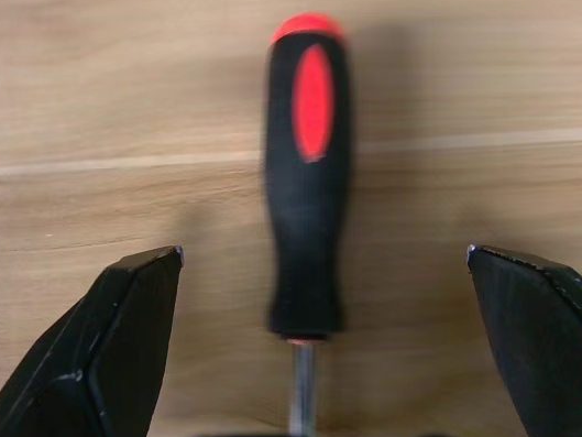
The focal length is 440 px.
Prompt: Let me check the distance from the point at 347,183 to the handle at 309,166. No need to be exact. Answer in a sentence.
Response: I get 1 cm.

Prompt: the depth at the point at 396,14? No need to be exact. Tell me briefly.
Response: 15 cm from the camera.

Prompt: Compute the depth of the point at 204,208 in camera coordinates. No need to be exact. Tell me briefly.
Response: Looks like 13 cm.

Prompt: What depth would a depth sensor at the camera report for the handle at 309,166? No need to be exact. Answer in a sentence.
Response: That's 11 cm.

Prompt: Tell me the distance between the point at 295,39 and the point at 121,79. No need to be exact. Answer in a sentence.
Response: My estimate is 7 cm.

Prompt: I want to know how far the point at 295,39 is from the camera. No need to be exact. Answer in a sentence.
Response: The camera is 12 cm from the point at 295,39.

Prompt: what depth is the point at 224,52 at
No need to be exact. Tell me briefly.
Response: Around 15 cm.

